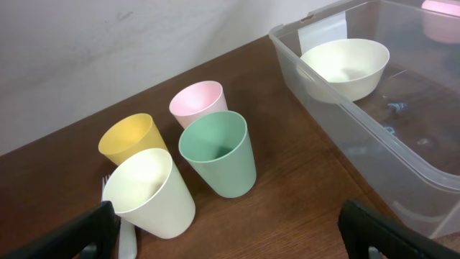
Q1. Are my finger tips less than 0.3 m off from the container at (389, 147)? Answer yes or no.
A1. Yes.

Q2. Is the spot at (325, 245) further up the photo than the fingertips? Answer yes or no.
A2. No.

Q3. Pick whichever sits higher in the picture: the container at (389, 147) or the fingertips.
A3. The container at (389, 147).

